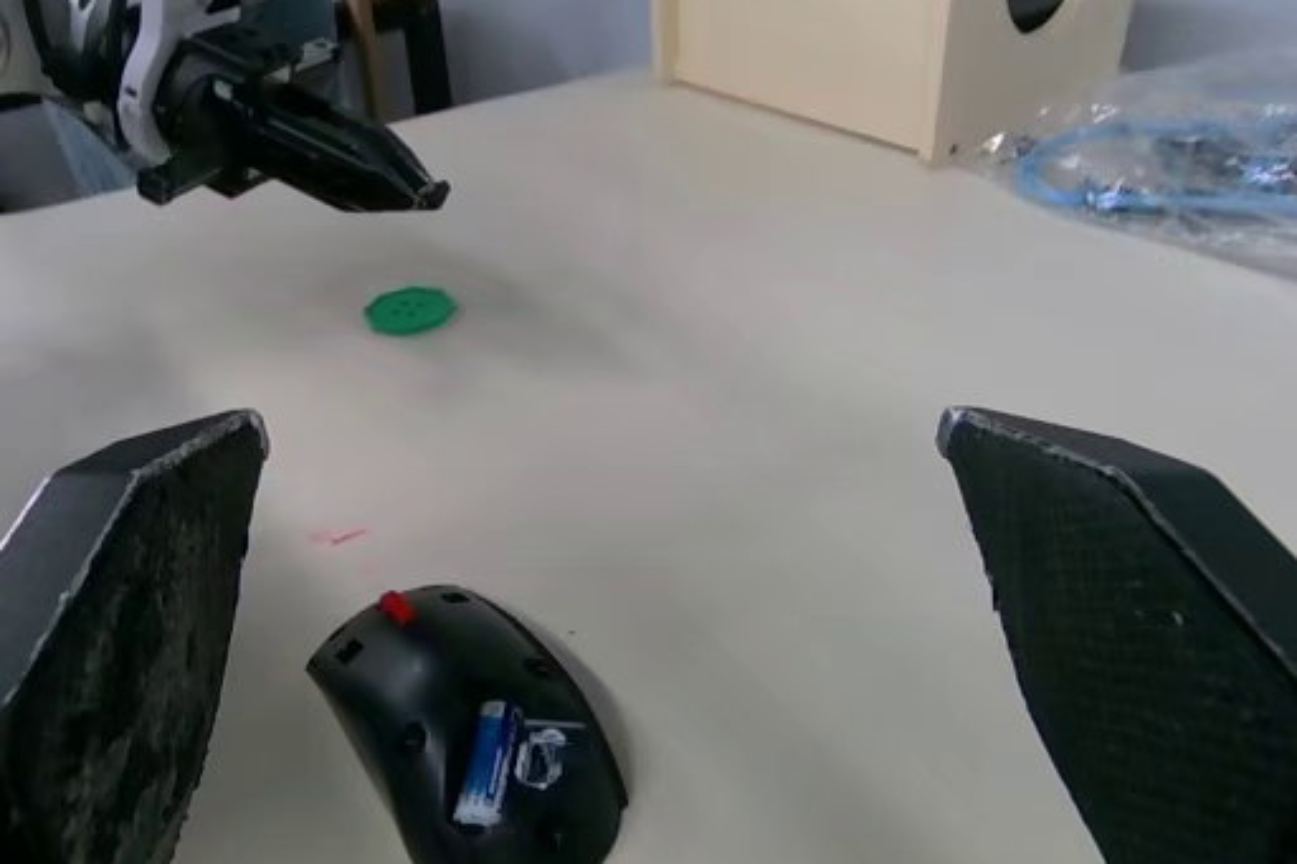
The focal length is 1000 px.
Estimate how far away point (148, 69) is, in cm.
37.5
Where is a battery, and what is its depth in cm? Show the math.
Position in the image: (490, 763)
Edges: (473, 828), (505, 702)
Span in the image = √((505 − 473)² + (828 − 702)²) = 130 px
True span ≈ 3.1 cm
Distance = focal length × true span / span in the image = 1000 × 3.1 / 130 = 23.8 cm
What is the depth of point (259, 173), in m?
0.404
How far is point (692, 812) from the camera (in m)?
0.256
